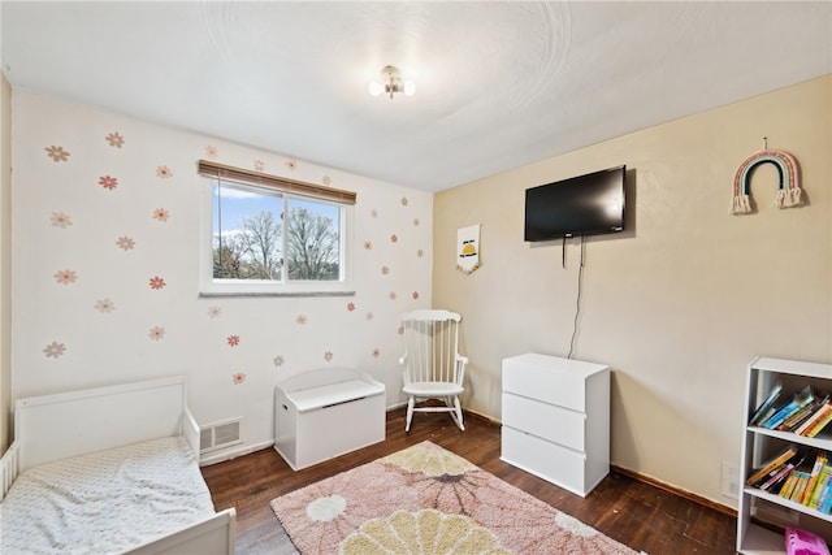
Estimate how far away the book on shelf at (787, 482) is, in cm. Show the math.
Edge pixels: (795, 469), (780, 497)
True size ≈ 13.9 cm
Apparent size = √((795 − 780)² + (497 − 469)²) = 32 px
Focal length ≈ 340 px
Distance from the camera = focal length × true size ÷ apparent size = 340 × 13.9 ÷ 32 = 147.7 cm
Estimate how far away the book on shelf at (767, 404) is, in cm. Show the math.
Edge pixels: (779, 383), (753, 425)
True size ≈ 23.4 cm
Apparent size = √((779 − 753)² + (425 − 383)²) = 49 px
Distance from the camera = focal length × true size ÷ apparent size = 340 × 23.4 ÷ 49 = 162.4 cm
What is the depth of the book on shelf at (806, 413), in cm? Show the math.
Edge pixels: (778, 421), (831, 421)
True size ≈ 23.8 cm
Apparent size = 831 − 778 = 53 px
Distance from the camera = focal length × true size ÷ apparent size = 340 × 23.8 ÷ 53 = 152.7 cm
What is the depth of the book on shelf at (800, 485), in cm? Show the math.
Edge pixels: (804, 472), (795, 502)
True size ≈ 13.7 cm
Apparent size = √((804 − 795)² + (502 − 472)²) = 31 px
Distance from the camera = focal length × true size ÷ apparent size = 340 × 13.7 ÷ 31 = 150.3 cm
